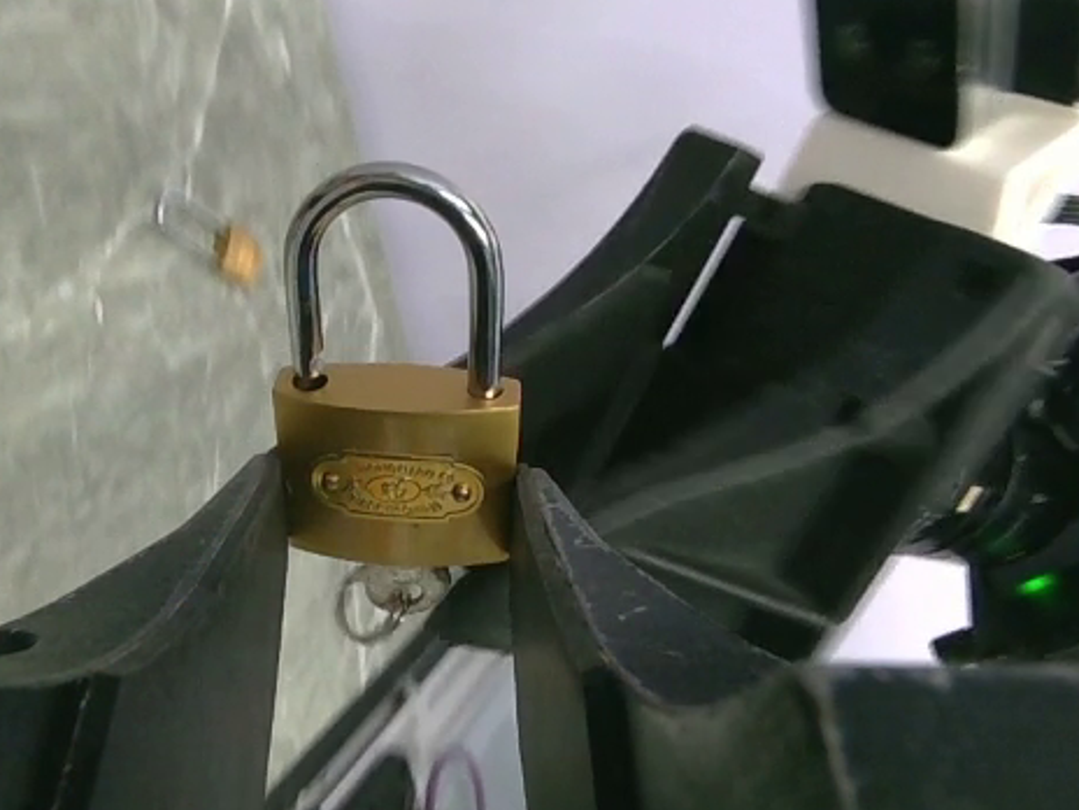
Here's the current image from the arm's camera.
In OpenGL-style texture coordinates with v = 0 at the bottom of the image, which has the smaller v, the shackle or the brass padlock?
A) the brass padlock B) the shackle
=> A
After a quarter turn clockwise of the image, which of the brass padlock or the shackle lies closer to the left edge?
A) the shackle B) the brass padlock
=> B
